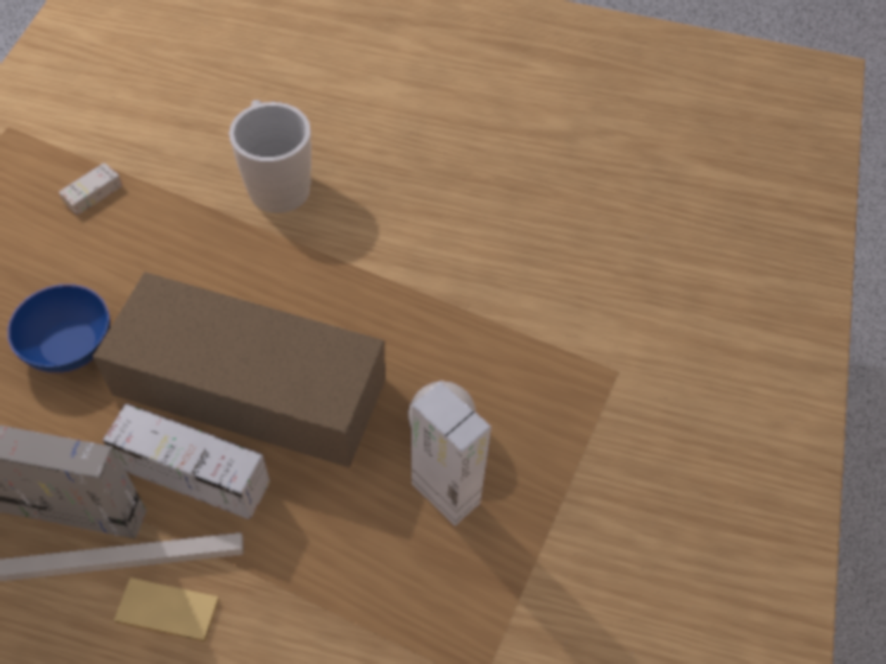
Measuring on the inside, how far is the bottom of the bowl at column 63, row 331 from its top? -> 1.2 in
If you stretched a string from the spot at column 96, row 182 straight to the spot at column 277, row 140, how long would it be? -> 7.2 in
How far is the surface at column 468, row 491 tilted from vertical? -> 0°
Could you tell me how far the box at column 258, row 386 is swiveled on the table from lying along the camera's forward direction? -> 75°
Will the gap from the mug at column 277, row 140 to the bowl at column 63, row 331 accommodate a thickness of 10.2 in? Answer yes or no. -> no
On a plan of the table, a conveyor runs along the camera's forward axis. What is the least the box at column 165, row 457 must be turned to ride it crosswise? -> 21°
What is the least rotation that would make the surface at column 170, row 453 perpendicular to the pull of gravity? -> 1°
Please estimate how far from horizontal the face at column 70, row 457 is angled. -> 0°
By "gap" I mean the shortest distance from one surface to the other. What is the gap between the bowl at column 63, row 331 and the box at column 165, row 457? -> 2.9 in
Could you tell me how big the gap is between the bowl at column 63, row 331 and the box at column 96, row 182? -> 4.3 in
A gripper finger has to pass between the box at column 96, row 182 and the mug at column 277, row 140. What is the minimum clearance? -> 4.9 in
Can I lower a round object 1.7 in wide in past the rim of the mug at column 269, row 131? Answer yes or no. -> yes
